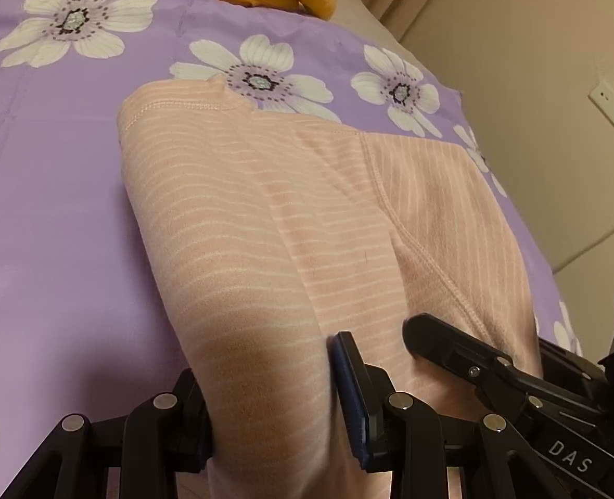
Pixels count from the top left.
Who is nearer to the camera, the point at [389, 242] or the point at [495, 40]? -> The point at [389, 242].
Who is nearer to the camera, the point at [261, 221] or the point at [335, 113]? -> The point at [261, 221].
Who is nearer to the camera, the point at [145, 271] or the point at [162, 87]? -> The point at [162, 87].
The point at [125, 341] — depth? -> ~148 mm.
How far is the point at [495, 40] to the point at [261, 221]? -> ~1296 mm.
